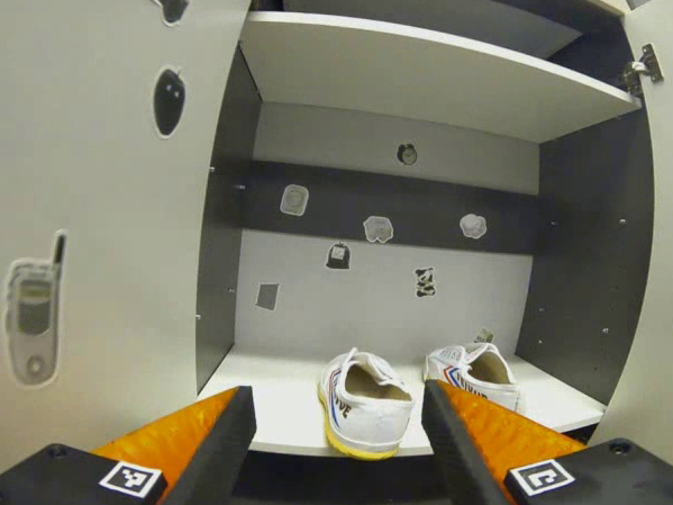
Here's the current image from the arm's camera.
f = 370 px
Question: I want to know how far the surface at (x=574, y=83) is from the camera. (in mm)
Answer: 312 mm, roughly.

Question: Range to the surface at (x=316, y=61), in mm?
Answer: It's 368 mm away.

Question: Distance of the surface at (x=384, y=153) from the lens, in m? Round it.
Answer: The camera is 0.53 m from the surface at (x=384, y=153).

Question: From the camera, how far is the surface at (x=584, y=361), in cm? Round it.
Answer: The depth is 40 cm.

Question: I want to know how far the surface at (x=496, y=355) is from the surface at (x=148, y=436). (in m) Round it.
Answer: 0.38 m or so.

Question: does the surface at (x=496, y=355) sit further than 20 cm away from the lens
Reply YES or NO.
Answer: YES

